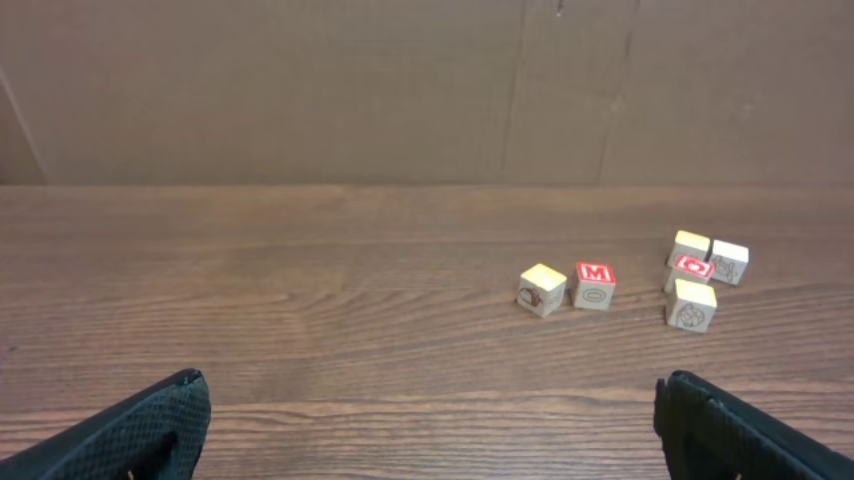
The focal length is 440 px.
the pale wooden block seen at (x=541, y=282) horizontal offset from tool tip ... 96 millimeters to the right
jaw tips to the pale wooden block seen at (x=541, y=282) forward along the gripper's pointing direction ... 248 millimeters
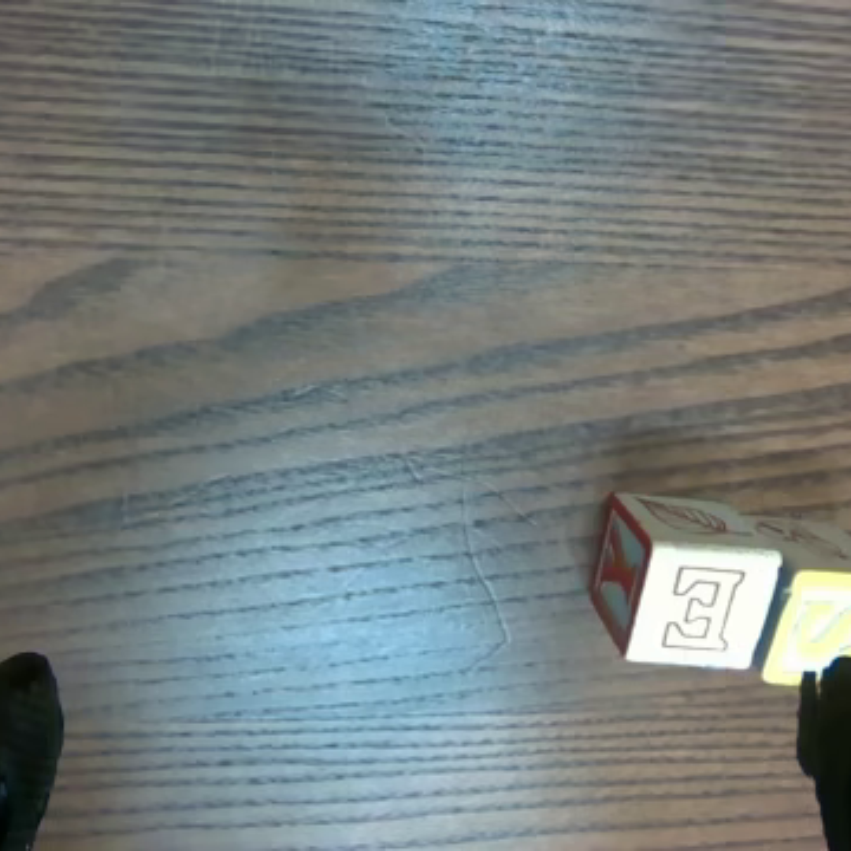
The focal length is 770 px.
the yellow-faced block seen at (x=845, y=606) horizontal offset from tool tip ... 95 millimeters to the right
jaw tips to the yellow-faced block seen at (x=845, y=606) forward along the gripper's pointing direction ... 66 millimeters
